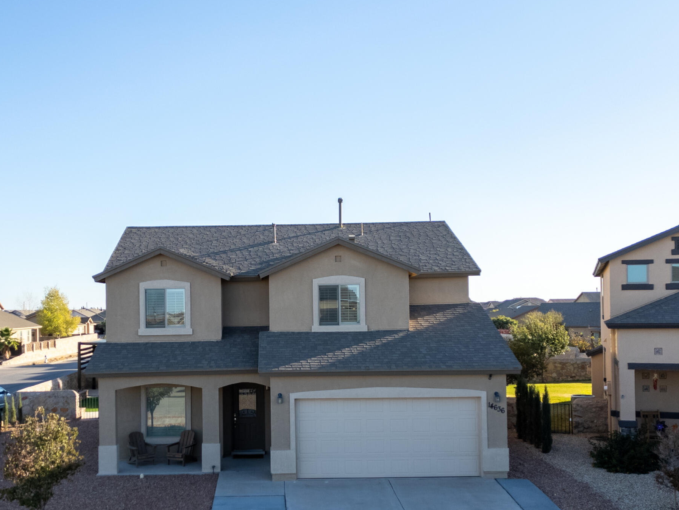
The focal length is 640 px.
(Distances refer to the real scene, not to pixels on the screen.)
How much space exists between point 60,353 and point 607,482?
6439cm

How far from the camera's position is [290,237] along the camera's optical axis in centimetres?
2159

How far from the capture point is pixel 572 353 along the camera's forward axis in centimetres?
4149

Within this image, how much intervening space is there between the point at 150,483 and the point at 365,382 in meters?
5.99

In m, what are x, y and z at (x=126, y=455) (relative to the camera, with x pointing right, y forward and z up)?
(-6.08, 17.30, -5.72)

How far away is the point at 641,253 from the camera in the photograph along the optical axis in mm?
20990

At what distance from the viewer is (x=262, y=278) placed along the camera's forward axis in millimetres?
18680

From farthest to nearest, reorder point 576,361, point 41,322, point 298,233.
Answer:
point 41,322 > point 576,361 > point 298,233

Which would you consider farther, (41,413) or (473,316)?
(473,316)

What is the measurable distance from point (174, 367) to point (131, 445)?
2762 millimetres

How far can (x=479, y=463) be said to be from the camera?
53.7ft

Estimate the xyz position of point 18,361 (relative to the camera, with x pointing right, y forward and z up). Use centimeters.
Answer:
(-3040, 5716, -1009)

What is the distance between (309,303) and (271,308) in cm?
107

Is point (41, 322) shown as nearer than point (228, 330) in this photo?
No

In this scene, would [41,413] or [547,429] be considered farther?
[547,429]

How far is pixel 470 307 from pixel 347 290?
4.20 meters

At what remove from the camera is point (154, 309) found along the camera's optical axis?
17601mm

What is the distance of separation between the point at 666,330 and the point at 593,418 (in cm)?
479

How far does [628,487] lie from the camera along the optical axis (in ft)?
52.2

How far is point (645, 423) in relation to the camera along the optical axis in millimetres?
18679

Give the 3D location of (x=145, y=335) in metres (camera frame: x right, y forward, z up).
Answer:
(-5.47, 17.36, -2.25)

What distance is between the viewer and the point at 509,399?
27.7 m

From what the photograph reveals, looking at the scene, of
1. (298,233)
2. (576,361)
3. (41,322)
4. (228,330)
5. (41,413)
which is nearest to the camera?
(41,413)
